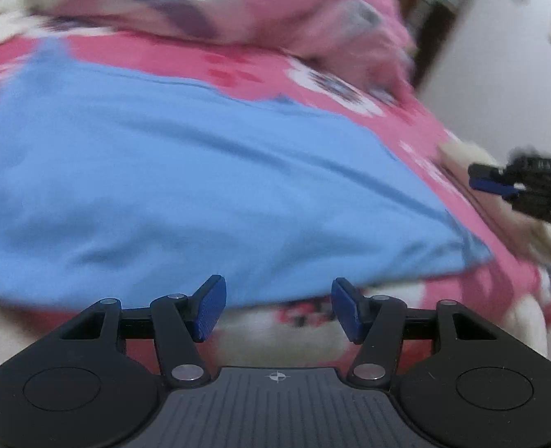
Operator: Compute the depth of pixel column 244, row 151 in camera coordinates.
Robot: 9.3 in
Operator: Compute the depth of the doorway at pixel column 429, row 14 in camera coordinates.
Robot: 84.0 in
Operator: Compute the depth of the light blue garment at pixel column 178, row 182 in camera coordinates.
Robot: 7.3 in
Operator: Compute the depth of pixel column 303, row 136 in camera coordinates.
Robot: 11.6 in
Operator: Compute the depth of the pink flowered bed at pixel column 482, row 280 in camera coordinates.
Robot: 11.0 in
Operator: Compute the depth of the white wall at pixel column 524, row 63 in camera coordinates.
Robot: 45.5 in
